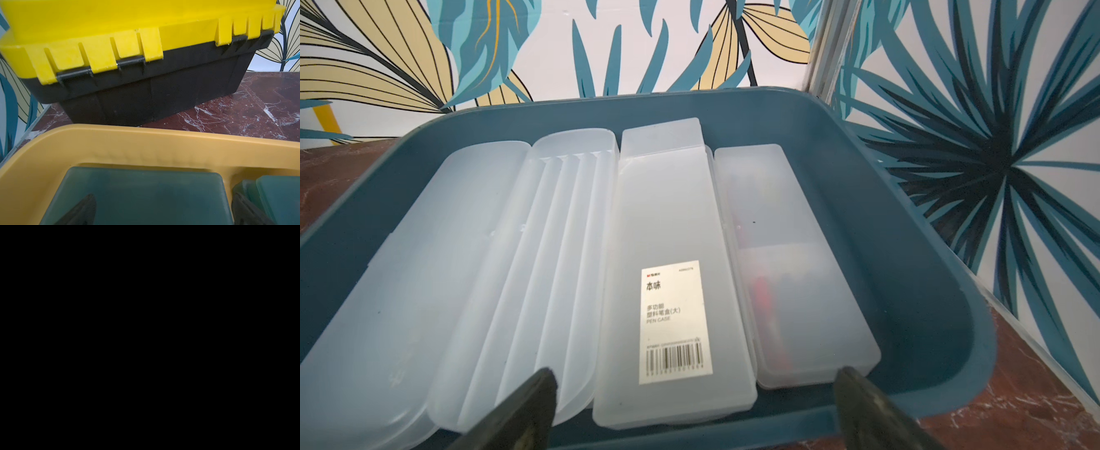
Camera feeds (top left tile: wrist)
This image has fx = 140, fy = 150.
Only counting the approach direction, the yellow box near (158, 145) is forward of the fingertip plane by 3.0 inches.
The off-center distance of the yellow box near (158, 145) from the gripper centerline is 0.2 inches to the left.
